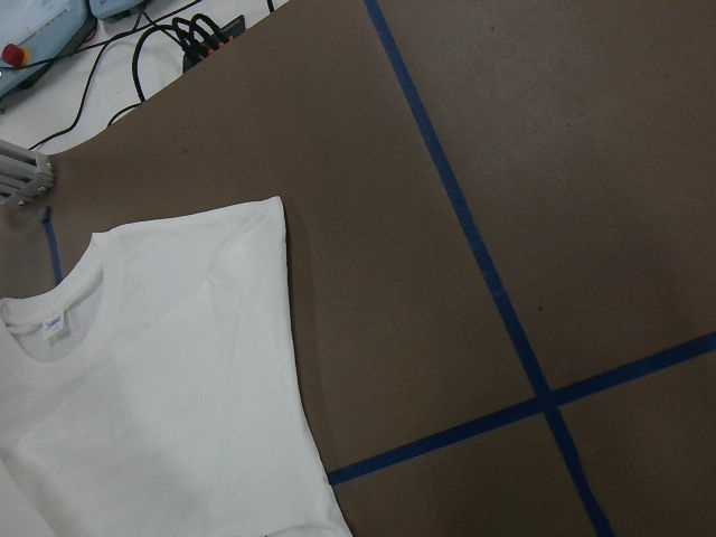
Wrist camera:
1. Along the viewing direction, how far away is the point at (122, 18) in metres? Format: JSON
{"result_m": 0.706}
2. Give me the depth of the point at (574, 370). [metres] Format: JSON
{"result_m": 0.336}
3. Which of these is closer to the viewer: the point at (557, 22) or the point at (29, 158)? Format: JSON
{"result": "point at (557, 22)"}
